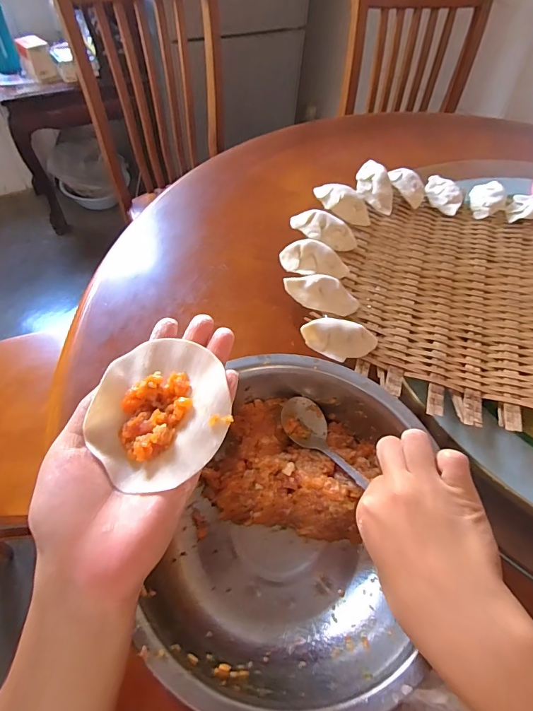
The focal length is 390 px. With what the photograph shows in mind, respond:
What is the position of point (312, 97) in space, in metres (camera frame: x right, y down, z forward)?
(0.201, -1.140, 1.735)

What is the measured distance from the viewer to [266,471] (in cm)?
32.6

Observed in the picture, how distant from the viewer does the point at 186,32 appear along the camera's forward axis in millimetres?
1051

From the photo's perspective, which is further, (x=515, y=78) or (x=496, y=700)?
(x=515, y=78)

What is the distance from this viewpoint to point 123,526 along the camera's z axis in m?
0.181

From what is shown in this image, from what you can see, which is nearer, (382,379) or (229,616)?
(229,616)

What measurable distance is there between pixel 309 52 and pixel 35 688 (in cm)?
198.8

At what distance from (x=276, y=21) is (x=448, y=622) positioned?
1.903 meters

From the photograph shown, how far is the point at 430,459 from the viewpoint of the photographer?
0.790 feet

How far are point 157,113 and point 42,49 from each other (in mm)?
592

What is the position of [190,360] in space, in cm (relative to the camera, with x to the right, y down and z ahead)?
(-4.3, 0.3, 22.3)

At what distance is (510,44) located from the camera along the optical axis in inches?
46.28

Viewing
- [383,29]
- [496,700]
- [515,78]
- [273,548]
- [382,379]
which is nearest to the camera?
[496,700]

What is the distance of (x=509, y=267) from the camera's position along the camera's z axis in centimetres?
47.3

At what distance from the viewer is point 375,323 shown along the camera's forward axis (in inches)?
15.79

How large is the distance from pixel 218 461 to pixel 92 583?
0.187 m

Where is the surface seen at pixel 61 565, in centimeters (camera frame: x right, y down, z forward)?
(-8.9, 9.1, 17.1)

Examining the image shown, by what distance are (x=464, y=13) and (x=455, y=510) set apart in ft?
4.693

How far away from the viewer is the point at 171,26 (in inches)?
40.44

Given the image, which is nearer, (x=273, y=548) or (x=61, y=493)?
(x=61, y=493)

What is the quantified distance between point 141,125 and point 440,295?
3.532 feet

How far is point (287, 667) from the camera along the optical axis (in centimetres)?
26.7

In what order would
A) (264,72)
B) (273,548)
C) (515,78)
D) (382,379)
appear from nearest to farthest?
(273,548)
(382,379)
(515,78)
(264,72)
